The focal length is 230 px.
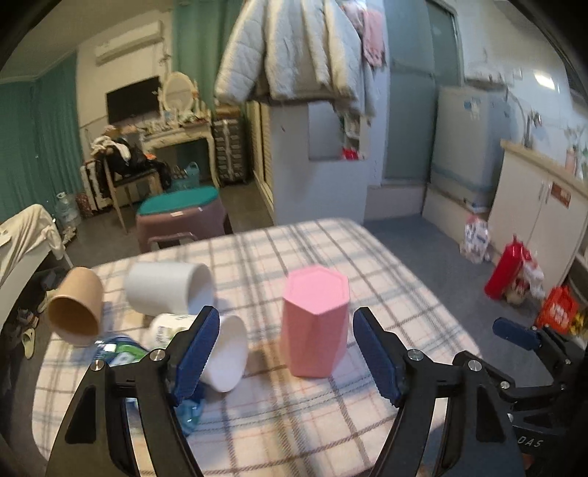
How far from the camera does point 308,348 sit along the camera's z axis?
0.165 meters

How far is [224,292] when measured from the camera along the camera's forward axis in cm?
29.3

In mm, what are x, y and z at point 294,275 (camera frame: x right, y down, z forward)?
(7, 19, 175)

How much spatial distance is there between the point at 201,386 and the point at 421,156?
1770 mm

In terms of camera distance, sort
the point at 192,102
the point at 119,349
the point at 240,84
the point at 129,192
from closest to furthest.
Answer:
the point at 119,349 < the point at 240,84 < the point at 129,192 < the point at 192,102

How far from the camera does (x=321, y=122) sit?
1.216 metres

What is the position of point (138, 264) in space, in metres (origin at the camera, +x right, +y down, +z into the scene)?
(-0.183, 0.016, 0.240)

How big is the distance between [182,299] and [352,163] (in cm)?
126.9

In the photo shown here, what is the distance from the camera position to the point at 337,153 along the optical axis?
1.339 m

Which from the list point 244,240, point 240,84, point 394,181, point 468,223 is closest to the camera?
point 244,240

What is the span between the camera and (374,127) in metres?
1.147

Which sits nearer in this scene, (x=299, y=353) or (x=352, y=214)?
(x=299, y=353)

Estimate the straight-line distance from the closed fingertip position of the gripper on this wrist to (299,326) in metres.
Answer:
0.034

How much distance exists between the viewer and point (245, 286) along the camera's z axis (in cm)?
30.2

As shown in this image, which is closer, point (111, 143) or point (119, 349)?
point (119, 349)

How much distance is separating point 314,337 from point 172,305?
0.486 feet

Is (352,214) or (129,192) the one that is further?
(129,192)

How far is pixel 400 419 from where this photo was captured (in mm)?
44

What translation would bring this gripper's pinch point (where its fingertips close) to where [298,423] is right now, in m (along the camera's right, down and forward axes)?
(0.011, 0.114, 0.022)

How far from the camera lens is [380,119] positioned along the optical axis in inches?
44.27

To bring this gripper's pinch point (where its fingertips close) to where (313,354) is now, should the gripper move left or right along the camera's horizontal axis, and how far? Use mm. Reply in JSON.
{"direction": "right", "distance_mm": 23}

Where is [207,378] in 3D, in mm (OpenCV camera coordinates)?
(-60, 98, 148)

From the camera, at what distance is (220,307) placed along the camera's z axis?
0.271m

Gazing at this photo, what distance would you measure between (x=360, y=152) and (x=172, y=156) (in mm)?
1903

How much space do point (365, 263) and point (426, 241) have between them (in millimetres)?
1260

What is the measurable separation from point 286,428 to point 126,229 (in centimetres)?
193.9

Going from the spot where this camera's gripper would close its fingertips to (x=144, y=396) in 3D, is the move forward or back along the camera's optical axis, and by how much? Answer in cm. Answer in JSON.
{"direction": "back", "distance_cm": 8.2}
